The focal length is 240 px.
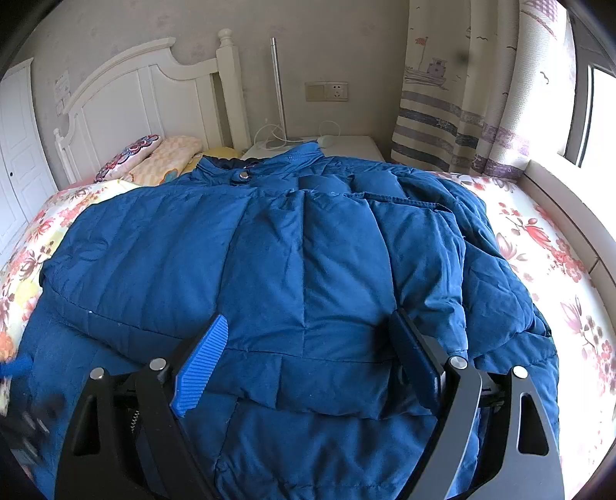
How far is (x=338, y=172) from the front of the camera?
251mm

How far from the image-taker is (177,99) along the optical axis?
0.77 meters

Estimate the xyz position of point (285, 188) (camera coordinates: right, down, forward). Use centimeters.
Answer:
(-2.1, -5.7, 19.9)

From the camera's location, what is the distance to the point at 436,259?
11.4 cm

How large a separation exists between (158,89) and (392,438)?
1288 millimetres

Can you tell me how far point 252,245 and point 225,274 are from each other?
24 mm

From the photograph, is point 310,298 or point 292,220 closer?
point 310,298

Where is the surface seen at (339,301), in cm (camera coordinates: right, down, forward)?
(1.4, 2.2, 11.0)

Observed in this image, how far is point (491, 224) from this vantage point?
0.710 ft

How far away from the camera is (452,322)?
93mm

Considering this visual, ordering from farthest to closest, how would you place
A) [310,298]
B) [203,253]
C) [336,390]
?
1. [203,253]
2. [310,298]
3. [336,390]

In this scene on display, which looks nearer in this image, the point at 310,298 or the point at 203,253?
the point at 310,298

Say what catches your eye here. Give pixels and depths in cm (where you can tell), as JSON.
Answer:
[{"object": "floral bedsheet", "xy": [539, 239]}, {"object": "large blue puffer jacket", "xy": [308, 268], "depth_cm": 12.2}, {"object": "white nightstand", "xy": [347, 143], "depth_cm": 81.8}, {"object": "curtain", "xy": [481, 96], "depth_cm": 31.5}, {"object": "white headboard", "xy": [154, 96], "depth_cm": 74.3}]

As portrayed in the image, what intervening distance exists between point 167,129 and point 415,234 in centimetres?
119.8

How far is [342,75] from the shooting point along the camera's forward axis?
73.0 centimetres

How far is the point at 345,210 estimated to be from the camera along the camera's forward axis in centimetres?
14.4

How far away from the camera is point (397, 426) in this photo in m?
0.08

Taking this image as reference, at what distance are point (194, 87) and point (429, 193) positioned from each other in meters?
1.05
